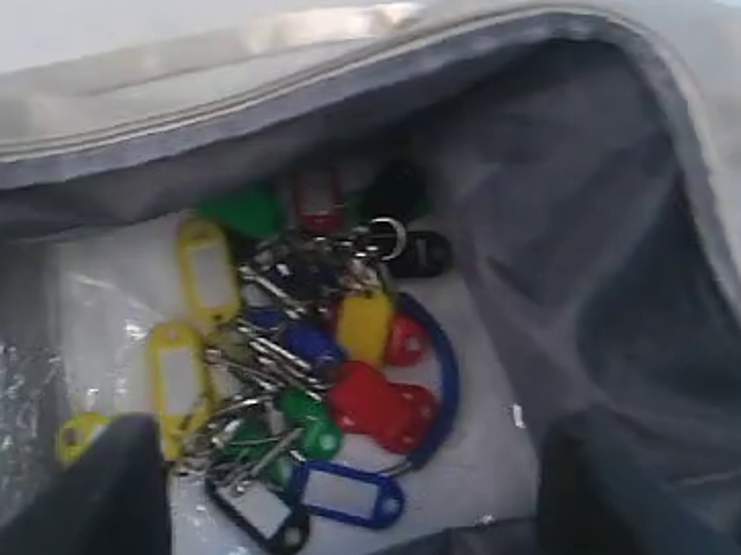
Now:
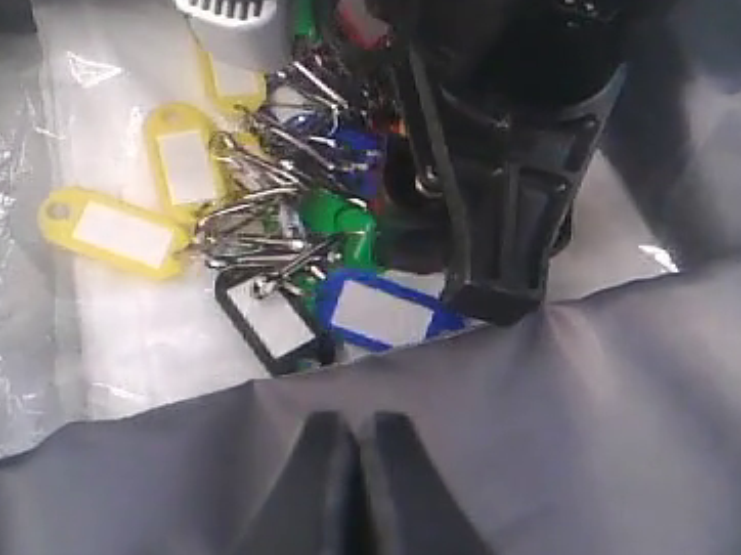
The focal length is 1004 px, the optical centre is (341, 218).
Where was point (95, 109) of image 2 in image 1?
[98, 326]
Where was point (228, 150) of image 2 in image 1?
[212, 358]
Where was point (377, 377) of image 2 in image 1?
out of view
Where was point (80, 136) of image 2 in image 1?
[88, 344]
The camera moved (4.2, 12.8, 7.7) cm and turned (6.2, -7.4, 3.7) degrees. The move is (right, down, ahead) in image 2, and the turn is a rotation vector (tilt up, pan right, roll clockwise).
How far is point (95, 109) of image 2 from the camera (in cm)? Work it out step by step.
In image 1: (98, 326)
Lens distortion: small
With the camera's turn undone = (98, 326) rotated by (-6.2, 7.4, -3.7) degrees = (240, 445)
Shift in y = 445 - 109 = 336 px
Pixels from centre = 445 - 218 = 227 px
Depth = (focal length * move down - pixels from centre * move ahead) / shift = (1004 * 12.8 - 227 * 7.7) / 336 = (12851.2 - 1747.9) / 336 = 11103.3 / 336 = 33.0 cm
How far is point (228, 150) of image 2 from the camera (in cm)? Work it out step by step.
In image 1: (212, 358)
Lens distortion: small
With the camera's turn undone = (212, 358) rotated by (-6.2, 7.4, -3.7) degrees = (354, 473)
Shift in y = 473 - 150 = 323 px
Pixels from centre = 473 - 218 = 255 px
Depth = (focal length * move down - pixels from centre * move ahead) / shift = (1004 * 12.8 - 255 * 7.7) / 323 = (12851.2 - 1963.5) / 323 = 10887.7 / 323 = 33.7 cm
